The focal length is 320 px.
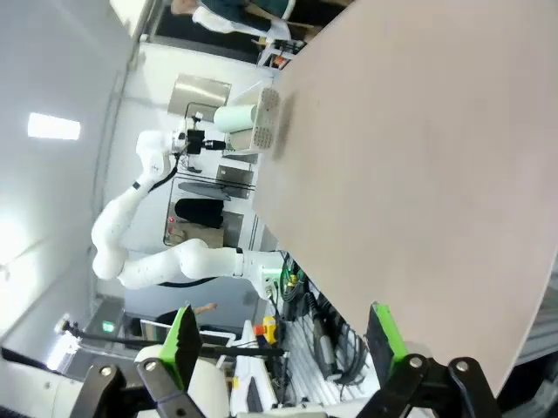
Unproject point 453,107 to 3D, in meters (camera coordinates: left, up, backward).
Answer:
(-0.180, 0.116, -0.281)

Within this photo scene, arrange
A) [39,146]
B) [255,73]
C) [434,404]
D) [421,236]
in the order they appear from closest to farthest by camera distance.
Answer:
[434,404] → [421,236] → [39,146] → [255,73]

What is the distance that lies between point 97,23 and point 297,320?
2.982 m

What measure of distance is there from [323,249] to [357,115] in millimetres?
239

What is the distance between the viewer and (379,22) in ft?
1.479

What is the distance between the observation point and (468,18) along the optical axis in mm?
254

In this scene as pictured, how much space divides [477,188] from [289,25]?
2351 millimetres

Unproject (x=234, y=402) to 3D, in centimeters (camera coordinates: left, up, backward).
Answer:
(22.8, -91.5, -138.4)

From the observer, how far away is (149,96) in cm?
361.2

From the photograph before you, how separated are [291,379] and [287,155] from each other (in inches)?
27.90

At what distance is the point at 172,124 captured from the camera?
3.771 meters

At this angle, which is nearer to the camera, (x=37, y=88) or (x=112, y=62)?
(x=37, y=88)

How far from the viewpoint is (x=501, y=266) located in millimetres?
206

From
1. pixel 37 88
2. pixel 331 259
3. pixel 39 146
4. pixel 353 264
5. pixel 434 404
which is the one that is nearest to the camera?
pixel 434 404

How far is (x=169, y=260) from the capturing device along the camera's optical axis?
3.530 ft

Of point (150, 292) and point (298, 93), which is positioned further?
point (150, 292)

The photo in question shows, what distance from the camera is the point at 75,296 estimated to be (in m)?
3.127

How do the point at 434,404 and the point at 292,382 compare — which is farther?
the point at 292,382

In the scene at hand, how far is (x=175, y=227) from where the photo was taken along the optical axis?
13.398 feet

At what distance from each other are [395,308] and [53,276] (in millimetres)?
3256

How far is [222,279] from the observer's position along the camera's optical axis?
169.96 inches

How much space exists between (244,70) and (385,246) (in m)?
4.105

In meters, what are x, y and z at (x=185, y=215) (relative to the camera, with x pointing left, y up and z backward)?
(1.264, 0.049, -4.065)
